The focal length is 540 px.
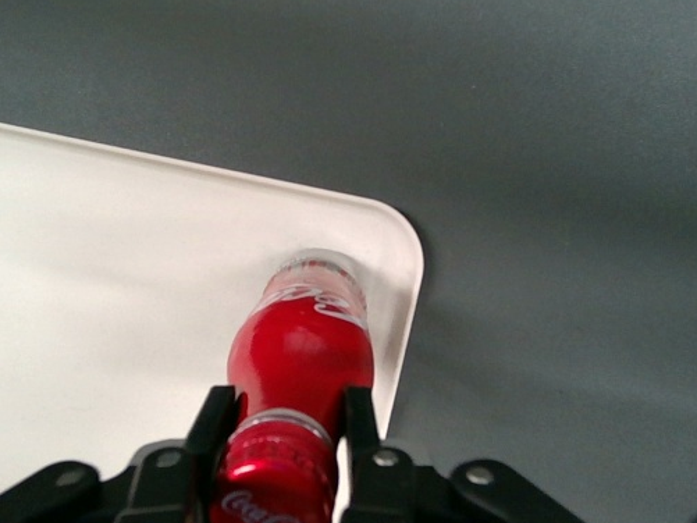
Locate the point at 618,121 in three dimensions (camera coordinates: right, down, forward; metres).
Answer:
(0.143, -0.074, 0.288)

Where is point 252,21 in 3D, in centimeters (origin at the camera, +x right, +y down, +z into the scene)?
(-5.5, -13.7, 29.5)

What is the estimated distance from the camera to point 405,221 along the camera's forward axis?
29.8 centimetres

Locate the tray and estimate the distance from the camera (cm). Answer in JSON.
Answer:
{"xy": [32, 276], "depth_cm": 31.7}

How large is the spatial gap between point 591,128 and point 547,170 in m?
0.03

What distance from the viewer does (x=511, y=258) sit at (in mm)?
298

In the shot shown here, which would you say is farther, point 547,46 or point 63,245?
point 63,245

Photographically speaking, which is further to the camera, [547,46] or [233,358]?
[547,46]

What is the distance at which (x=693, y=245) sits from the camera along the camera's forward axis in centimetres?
29.1

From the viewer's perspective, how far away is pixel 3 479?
330mm

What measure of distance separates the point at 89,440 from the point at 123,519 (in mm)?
278

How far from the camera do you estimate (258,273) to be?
1.006 feet

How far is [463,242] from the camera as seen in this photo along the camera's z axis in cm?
29.9

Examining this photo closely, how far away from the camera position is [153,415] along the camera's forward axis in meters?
0.32

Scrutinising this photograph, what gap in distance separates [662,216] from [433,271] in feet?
0.41

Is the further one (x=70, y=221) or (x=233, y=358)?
(x=70, y=221)

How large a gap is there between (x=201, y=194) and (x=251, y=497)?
8.69 inches

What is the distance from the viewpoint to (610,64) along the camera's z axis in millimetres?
285
